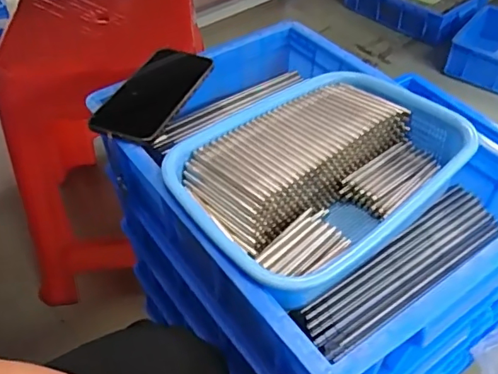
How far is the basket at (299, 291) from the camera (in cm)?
51.2
